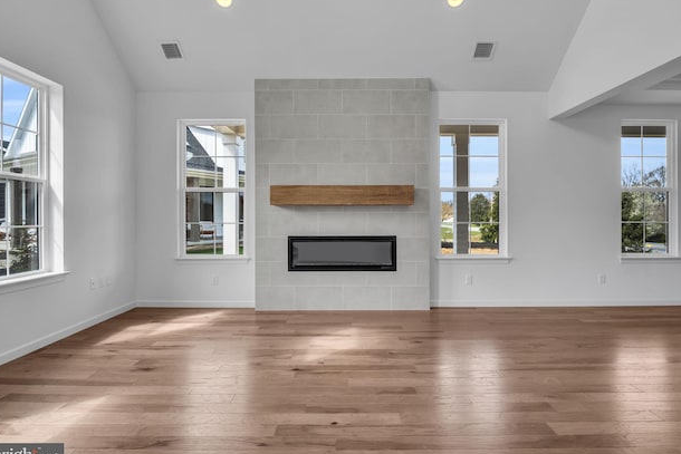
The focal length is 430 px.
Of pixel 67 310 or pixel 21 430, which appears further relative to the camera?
pixel 67 310

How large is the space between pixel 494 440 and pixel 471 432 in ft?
0.39

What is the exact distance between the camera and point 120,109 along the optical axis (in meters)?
4.96

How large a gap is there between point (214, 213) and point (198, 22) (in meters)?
2.18

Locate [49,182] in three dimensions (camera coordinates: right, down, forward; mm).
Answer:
(-2650, -406, 3912)

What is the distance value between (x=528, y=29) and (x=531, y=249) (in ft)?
8.38

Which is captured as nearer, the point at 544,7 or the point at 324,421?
the point at 324,421

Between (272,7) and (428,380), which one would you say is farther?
(272,7)

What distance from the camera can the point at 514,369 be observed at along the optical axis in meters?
3.07

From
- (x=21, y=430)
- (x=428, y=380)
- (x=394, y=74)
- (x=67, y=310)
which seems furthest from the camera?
(x=394, y=74)

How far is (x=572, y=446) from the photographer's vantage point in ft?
6.56

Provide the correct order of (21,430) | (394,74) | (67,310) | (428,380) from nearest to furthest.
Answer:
(21,430) < (428,380) < (67,310) < (394,74)

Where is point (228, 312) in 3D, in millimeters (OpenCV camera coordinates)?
(-1322, 1015, 5030)

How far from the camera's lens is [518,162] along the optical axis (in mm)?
5336

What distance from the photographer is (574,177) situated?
17.5 feet

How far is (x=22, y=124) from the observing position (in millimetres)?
3632

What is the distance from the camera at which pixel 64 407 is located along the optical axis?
8.03ft

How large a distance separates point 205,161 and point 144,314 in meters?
1.99

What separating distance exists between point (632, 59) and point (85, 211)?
529 centimetres

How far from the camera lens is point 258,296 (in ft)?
16.8

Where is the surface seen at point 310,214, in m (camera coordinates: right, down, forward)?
(-0.36, -0.15, 5.15)

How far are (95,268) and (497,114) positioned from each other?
196 inches

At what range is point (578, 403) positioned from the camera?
248 cm
